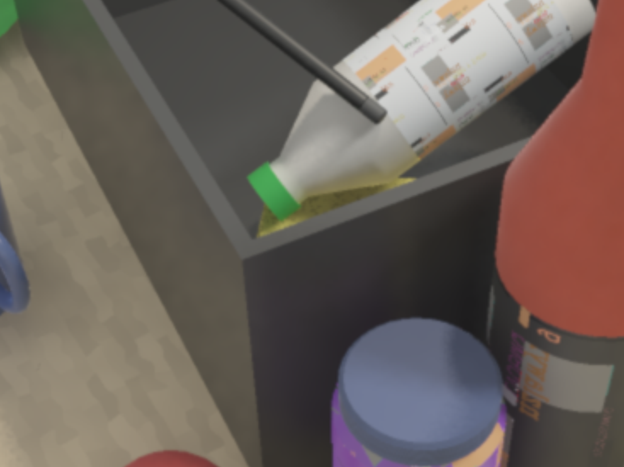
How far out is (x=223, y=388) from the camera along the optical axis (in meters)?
0.598

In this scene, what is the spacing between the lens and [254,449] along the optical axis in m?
0.579

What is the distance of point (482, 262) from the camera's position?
0.545m

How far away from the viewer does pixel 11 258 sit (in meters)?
0.614

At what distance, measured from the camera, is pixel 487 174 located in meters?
0.505

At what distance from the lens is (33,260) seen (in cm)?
70.6

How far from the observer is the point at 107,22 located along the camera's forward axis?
0.578 meters

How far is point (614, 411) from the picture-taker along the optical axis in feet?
1.653
